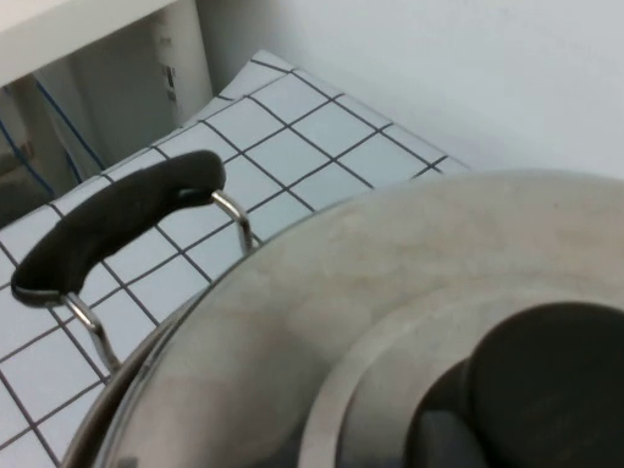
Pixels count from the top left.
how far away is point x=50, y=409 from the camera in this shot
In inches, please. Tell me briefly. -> Depth: 14.8 inches.
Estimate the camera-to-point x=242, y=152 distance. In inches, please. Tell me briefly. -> Depth: 19.5 inches.
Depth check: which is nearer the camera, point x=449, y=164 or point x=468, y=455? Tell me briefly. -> I'd say point x=468, y=455.
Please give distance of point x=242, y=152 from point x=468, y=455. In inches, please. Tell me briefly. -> I get 16.2 inches.
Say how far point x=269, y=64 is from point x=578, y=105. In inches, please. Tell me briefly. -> 9.3 inches
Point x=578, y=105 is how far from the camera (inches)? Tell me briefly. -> 16.9 inches.
